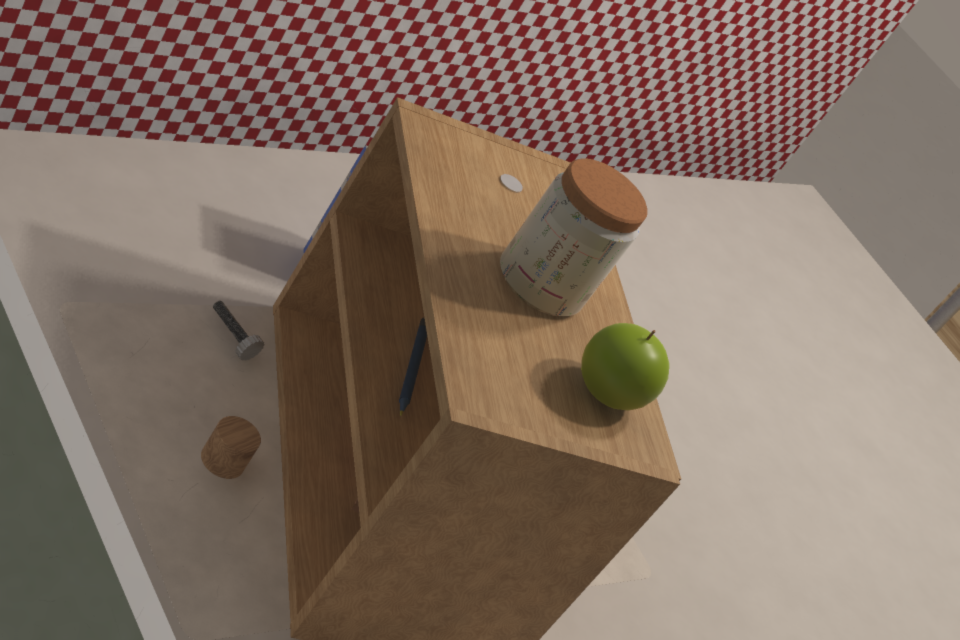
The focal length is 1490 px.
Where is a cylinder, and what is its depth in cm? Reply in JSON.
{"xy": [230, 447], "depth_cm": 134.3}
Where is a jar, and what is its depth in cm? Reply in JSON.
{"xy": [573, 237], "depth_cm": 122.8}
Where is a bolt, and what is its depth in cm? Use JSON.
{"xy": [245, 341], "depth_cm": 147.8}
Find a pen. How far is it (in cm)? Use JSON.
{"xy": [413, 366], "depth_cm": 135.4}
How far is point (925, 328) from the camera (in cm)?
235.1
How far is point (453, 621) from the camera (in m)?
1.29
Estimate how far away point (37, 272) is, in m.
1.44
